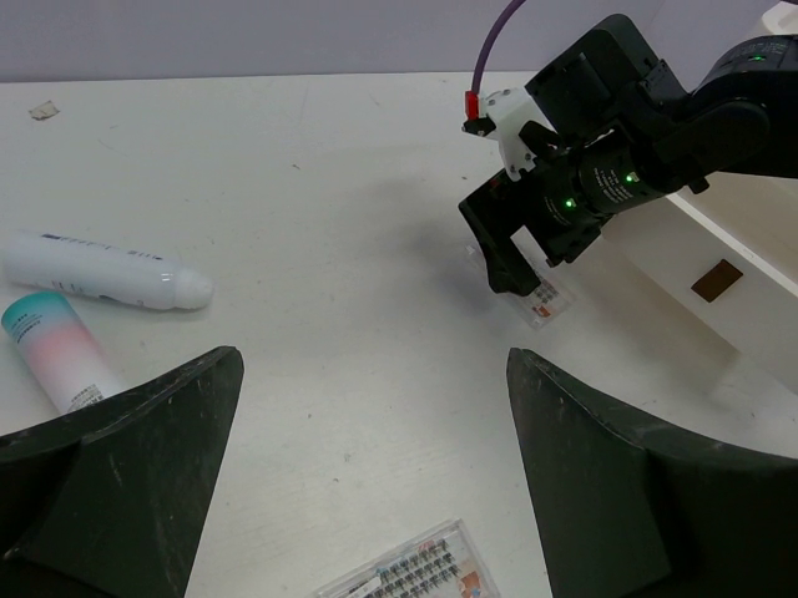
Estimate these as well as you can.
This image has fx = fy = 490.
<question>Swinging the camera right or left: which one points it more at the white tube at <106, 270>? Answer in JSON.</question>
<answer>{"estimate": "left"}</answer>
<question>Was the camera aimed too far left to have the pink tube at <56, 349> centred? Answer in JSON.</question>
<answer>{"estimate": "no"}</answer>
<question>Could a small leftward step, from the camera's view, help line the gripper up with the pink tube at <56, 349>? Answer in JSON.</question>
<answer>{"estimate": "yes"}</answer>
